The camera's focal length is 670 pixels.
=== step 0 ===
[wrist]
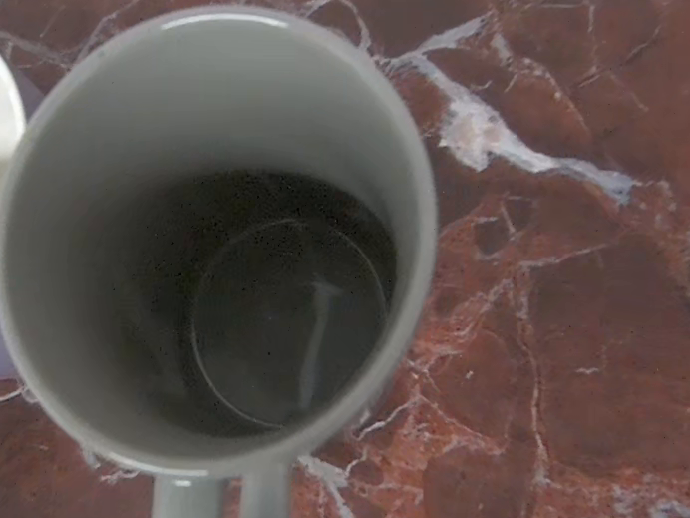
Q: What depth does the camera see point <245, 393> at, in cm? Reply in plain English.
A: 22.1cm from the camera.
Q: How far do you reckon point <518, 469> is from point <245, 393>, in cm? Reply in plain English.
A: It comes to 8.8cm.
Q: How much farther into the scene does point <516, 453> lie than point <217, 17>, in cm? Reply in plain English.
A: Point <516, 453> is 9.0cm farther back.
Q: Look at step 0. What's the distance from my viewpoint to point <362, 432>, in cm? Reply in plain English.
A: 21.8cm, roughly.
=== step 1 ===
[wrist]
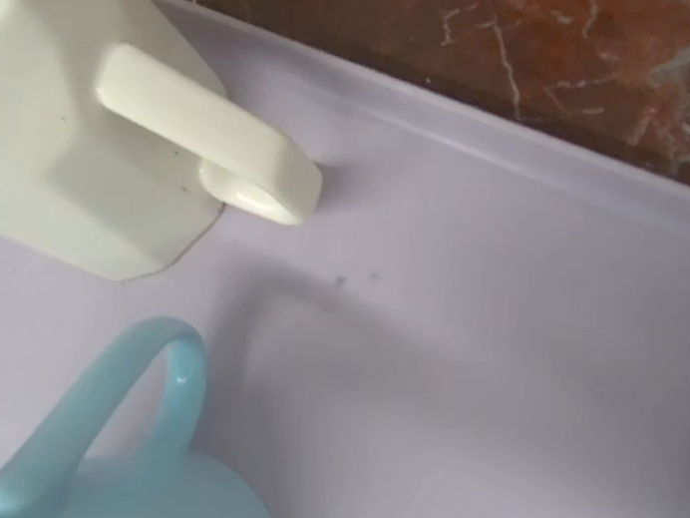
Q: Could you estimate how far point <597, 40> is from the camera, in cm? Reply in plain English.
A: Roughly 22.1cm.
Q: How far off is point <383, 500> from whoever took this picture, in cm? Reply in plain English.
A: Maybe 20.1cm.
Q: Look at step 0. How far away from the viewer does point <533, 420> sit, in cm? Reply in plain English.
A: Depth: 21.6cm.
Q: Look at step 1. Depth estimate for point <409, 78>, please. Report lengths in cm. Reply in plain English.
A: Approximately 22.9cm.
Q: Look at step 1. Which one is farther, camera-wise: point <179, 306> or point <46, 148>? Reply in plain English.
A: My answer is point <179, 306>.
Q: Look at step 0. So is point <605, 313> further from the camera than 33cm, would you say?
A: No
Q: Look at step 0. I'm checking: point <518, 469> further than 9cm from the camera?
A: Yes
